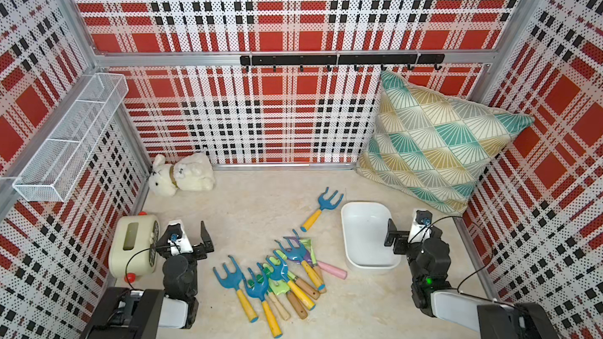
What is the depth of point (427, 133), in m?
0.922
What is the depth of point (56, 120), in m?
0.750
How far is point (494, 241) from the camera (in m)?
0.970
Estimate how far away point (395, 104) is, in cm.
95.1
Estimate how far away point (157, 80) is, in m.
0.987
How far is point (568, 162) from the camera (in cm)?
71.9
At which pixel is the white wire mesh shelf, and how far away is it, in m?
(54, 169), 0.707 m
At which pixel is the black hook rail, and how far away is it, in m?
(413, 60), 0.911 m
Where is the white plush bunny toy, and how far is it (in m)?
(192, 171), 1.069 m
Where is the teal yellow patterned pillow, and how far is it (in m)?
(422, 142), 0.940 m
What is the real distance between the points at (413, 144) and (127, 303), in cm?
87.0
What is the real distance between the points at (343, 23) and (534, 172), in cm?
65.1
